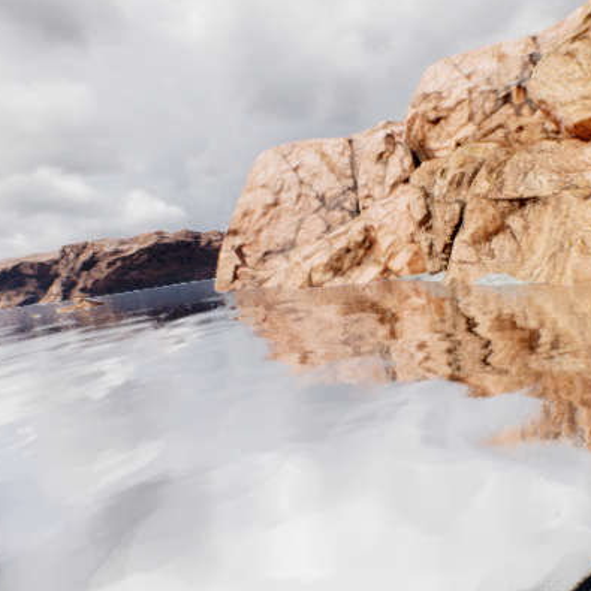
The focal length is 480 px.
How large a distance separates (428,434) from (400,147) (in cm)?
6863

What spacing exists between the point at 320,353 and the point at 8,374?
77.2 ft

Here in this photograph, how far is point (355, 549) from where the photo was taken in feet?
31.9

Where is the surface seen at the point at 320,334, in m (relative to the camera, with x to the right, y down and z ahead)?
(1.88, 2.53, 32.42)

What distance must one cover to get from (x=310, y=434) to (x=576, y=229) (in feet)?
113

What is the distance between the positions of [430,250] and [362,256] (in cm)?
1370

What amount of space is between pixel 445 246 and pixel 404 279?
8818mm

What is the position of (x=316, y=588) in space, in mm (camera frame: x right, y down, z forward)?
(436, 5224, 8899)

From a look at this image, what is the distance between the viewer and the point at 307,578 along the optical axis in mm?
9223

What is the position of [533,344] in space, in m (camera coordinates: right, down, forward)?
(11.16, 2.28, 21.38)

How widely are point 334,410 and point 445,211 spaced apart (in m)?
39.8

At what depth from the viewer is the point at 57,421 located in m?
22.6

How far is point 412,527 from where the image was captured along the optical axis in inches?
395

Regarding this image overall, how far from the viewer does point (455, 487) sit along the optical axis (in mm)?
11150

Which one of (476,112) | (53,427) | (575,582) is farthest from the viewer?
(476,112)

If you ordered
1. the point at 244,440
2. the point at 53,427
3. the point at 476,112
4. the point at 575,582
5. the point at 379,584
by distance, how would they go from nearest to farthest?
the point at 575,582
the point at 379,584
the point at 244,440
the point at 53,427
the point at 476,112

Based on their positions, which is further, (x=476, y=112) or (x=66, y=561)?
(x=476, y=112)

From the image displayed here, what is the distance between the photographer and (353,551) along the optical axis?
970cm

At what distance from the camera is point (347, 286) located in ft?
201

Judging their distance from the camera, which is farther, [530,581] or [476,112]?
[476,112]

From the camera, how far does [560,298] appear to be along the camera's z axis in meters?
31.0

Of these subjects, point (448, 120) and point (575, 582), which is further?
point (448, 120)

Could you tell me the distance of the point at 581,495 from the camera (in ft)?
32.1
